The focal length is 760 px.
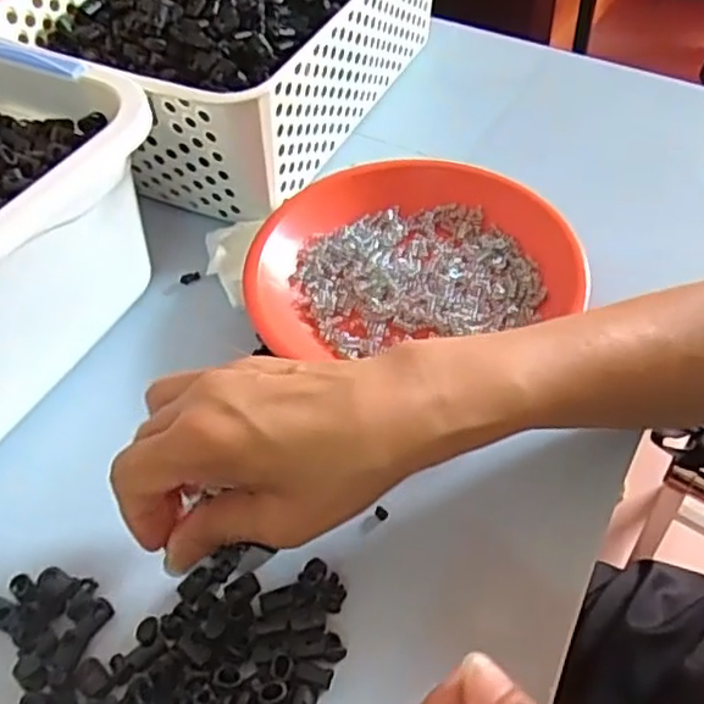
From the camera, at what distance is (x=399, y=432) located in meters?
0.295

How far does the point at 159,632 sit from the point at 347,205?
0.909 feet

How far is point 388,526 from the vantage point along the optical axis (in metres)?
0.366

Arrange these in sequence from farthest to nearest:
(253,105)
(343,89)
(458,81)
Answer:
1. (458,81)
2. (343,89)
3. (253,105)

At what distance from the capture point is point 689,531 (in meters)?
0.957

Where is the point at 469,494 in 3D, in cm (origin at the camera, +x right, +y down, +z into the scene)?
(5.8, 6.9, 37.3)

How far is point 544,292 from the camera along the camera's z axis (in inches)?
17.30

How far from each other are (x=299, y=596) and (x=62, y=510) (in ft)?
0.469

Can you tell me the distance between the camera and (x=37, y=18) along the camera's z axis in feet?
1.647

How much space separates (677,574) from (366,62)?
42.9cm

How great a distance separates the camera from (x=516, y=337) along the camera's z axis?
0.333 m

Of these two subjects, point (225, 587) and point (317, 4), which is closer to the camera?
point (225, 587)

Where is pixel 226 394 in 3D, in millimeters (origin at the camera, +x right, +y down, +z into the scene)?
(-48, 16, 300)

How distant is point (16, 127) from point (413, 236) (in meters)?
0.239

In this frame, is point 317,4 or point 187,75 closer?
point 187,75

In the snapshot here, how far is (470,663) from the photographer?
26.8cm

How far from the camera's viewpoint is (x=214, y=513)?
0.319 meters

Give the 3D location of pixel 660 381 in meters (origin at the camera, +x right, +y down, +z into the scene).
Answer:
(0.140, 0.013, 0.336)

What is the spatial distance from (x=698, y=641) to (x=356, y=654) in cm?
25.0

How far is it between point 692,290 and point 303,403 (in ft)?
0.628

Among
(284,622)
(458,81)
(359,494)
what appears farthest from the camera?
(458,81)

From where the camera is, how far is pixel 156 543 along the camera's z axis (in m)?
0.336
